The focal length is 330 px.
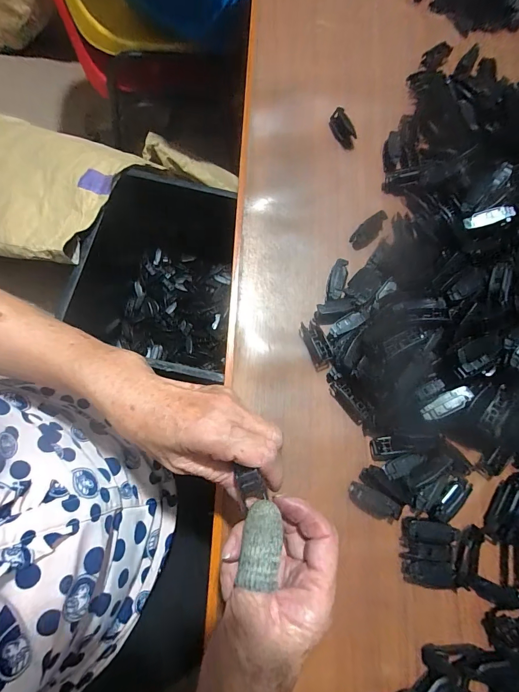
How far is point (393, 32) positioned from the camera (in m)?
0.510

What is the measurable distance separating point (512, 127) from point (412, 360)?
1.025ft

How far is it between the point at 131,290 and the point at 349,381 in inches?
30.83

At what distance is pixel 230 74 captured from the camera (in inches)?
29.95

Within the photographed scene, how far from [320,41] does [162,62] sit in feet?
1.339

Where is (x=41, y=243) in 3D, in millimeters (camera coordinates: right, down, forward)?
(-459, -217, 703)

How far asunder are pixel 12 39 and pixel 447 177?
1.566 m

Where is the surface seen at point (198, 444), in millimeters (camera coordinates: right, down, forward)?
(-39, 64, 214)

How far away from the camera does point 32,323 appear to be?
26.4 centimetres

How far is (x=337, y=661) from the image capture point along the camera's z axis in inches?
11.75

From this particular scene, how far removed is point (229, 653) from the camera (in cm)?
17.5

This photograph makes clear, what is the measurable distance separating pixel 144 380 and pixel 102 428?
0.180 m

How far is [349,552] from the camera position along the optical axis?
0.314m

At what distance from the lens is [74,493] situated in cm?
27.8

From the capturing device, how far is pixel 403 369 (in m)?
0.323

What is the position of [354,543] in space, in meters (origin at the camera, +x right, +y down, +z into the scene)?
(0.090, 0.188, 0.316)

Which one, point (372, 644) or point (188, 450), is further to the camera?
point (372, 644)

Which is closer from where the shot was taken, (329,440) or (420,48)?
(329,440)

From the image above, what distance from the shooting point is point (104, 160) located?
76.0 centimetres

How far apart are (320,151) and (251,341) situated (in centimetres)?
27.4

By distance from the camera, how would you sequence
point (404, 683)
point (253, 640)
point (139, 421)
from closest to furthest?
point (253, 640), point (139, 421), point (404, 683)

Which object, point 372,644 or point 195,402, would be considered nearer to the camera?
point 195,402

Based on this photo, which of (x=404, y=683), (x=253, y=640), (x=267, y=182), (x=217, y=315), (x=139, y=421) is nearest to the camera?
(x=253, y=640)
